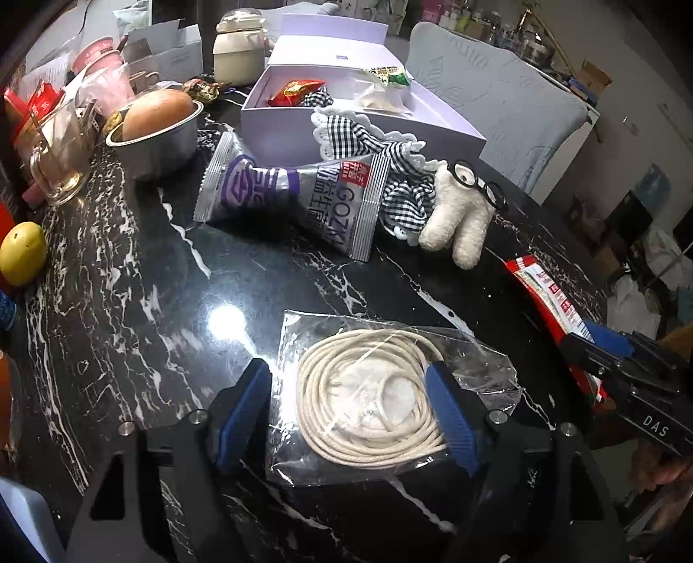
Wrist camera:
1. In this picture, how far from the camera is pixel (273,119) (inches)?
6.5 inches
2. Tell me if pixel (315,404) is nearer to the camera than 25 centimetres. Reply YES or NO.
YES
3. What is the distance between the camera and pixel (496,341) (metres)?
0.150 metres
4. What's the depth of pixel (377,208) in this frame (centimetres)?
15.3 centimetres
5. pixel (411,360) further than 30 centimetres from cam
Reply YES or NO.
NO
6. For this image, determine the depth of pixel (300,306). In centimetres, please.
14.3 centimetres
